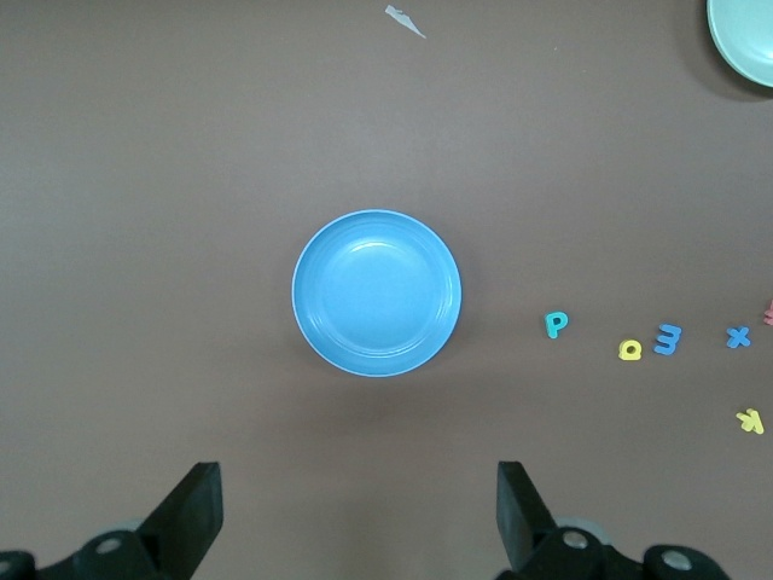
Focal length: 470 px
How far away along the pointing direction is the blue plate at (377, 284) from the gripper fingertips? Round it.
16 in.
